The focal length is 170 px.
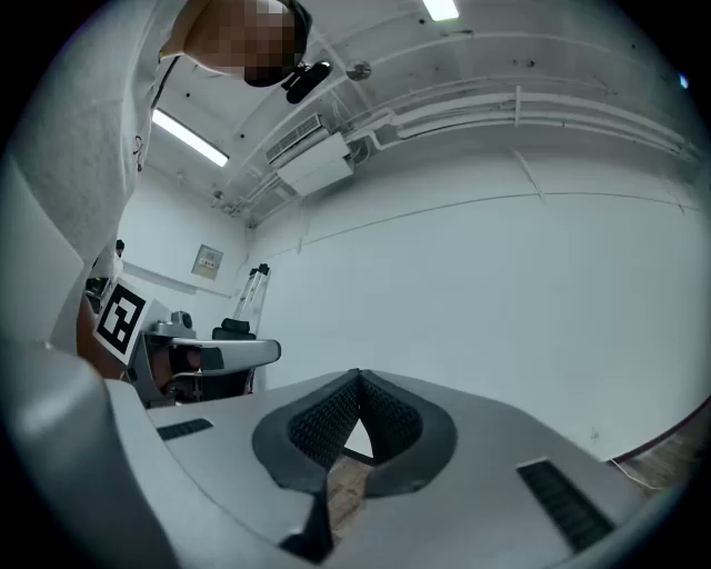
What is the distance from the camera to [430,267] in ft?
3.626

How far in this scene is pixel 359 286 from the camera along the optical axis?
1.374m

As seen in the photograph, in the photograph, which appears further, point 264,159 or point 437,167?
point 264,159

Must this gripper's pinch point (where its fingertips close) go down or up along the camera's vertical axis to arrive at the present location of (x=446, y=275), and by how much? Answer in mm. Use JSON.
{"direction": "up", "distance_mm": 119}

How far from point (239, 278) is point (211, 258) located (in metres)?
0.679

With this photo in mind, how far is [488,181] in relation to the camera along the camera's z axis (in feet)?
3.341

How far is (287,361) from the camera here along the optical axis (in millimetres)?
1565

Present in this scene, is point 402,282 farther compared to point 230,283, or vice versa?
point 230,283

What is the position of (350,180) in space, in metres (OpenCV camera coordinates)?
(-0.086, -1.349, 1.961)

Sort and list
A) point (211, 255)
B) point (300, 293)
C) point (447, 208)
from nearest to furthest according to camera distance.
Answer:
point (447, 208) → point (300, 293) → point (211, 255)

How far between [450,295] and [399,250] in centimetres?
51.6

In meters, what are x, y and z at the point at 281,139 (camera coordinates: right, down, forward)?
(-0.863, -1.665, 1.465)

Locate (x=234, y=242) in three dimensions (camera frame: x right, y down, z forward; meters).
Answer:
(-2.579, -0.893, 3.036)

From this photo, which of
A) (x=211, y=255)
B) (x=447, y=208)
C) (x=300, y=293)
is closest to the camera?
(x=447, y=208)

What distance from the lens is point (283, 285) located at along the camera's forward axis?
2001mm

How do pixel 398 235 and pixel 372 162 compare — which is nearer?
pixel 398 235

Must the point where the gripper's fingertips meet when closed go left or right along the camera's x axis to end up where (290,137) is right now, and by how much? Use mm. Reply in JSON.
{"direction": "left", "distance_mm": 718}

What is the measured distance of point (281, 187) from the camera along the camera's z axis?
2.323 m

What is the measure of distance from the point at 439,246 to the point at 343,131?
146.2cm

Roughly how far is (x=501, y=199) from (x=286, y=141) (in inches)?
84.55

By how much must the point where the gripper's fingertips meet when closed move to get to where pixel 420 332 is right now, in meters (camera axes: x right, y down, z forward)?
(0.410, 0.251, 0.904)

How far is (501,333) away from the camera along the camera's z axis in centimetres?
75.0

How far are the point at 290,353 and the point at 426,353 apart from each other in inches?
51.09

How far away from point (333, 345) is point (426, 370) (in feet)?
2.416

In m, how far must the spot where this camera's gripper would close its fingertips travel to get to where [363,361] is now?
1.157

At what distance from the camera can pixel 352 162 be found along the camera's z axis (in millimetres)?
1660

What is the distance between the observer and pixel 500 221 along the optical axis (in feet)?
2.976
